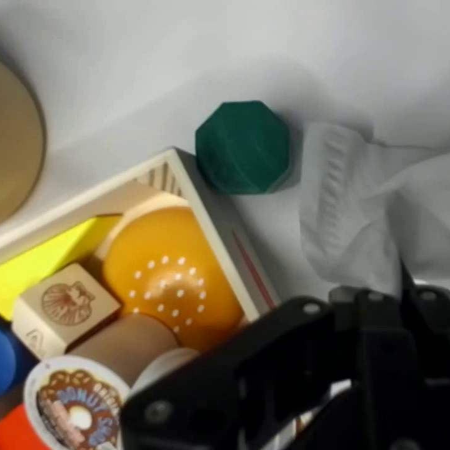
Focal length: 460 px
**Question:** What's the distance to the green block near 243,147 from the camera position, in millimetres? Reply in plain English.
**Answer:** Seen from the camera, the green block near 243,147 lies at a depth of 173 mm.

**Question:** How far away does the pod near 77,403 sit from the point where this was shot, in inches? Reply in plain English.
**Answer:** Looking through the camera, the pod near 77,403 is about 6.5 in away.

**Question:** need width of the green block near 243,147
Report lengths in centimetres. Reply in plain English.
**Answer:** The true width of the green block near 243,147 is 3.8 cm.

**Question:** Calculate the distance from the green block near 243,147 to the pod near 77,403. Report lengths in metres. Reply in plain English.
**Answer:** The vector from the green block near 243,147 to the pod near 77,403 has a length of 0.111 m.

